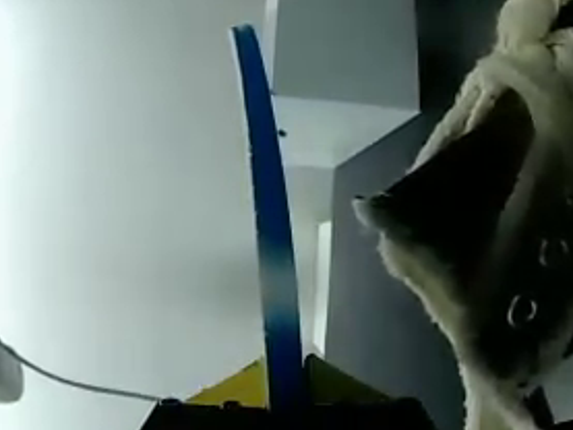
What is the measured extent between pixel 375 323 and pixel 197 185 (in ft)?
3.92

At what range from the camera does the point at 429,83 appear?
1.220 ft

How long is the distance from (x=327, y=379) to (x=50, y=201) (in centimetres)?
171.7

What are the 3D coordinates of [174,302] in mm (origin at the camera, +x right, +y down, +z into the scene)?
(-411, 324, 1556)

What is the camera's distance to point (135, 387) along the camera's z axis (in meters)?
1.53

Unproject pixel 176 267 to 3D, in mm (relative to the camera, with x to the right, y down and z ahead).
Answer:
(-401, 193, 1562)

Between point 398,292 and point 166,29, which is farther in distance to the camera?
point 166,29

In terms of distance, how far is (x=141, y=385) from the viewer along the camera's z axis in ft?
5.01

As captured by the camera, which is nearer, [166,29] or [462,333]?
[462,333]

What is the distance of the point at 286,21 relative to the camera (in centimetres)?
37.5

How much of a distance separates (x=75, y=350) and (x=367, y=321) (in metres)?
1.42

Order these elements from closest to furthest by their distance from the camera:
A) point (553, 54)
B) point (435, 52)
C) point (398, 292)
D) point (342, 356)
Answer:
point (553, 54), point (435, 52), point (398, 292), point (342, 356)

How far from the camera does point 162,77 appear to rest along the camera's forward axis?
1.59 meters

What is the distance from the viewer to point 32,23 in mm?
1558

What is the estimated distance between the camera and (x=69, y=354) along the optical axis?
1512 mm

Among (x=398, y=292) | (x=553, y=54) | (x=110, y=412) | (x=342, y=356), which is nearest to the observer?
(x=553, y=54)

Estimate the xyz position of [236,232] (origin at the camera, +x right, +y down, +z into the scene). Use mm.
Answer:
(-181, 64, 1588)

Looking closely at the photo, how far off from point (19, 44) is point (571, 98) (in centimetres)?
204.3

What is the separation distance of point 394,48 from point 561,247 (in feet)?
1.10

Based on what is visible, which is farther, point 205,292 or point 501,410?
point 205,292

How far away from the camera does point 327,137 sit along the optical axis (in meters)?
0.52

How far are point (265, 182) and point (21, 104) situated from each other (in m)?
1.87

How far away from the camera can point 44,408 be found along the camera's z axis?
1490mm
